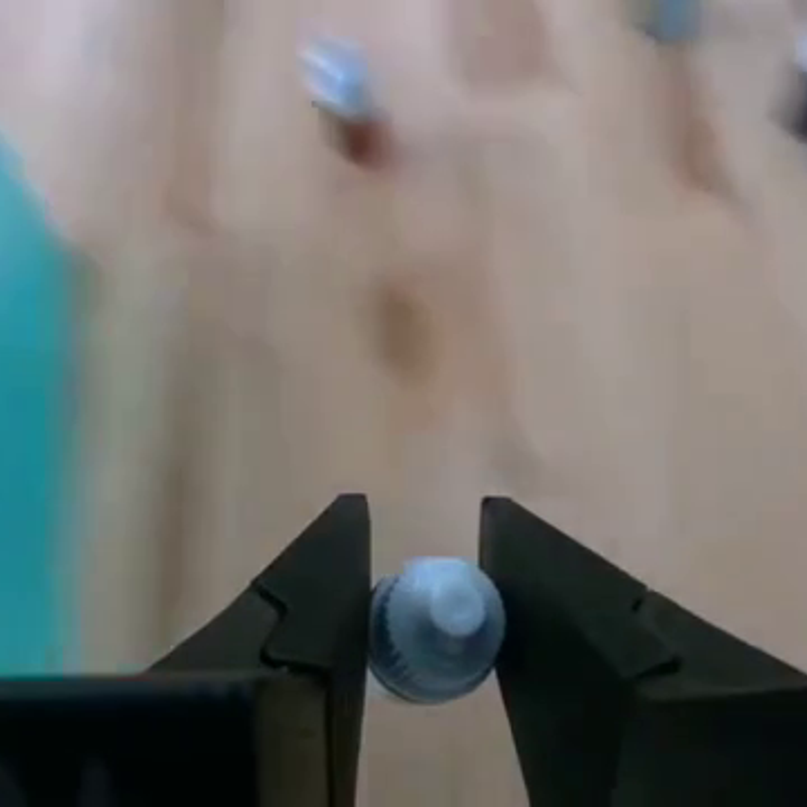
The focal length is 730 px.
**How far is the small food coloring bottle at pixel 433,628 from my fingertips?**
That's about 1.1 in.

